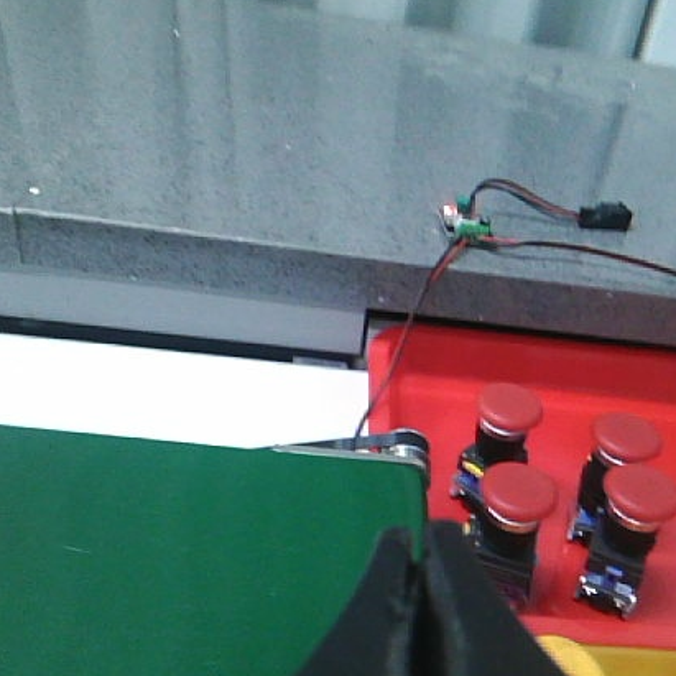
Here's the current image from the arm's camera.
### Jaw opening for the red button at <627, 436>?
35 millimeters

